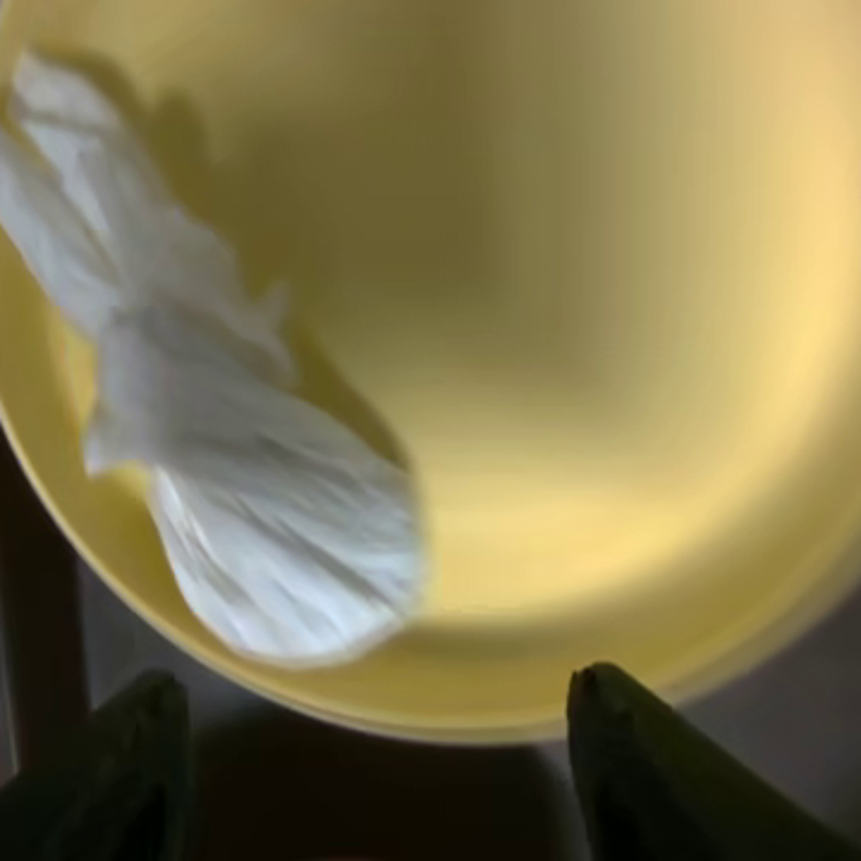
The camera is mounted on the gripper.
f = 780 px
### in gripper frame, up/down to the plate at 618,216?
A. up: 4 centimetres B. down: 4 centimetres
A.

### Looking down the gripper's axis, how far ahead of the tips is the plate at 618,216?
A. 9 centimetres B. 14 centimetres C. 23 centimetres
A.

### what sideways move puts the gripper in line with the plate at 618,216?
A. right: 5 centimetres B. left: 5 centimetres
A.

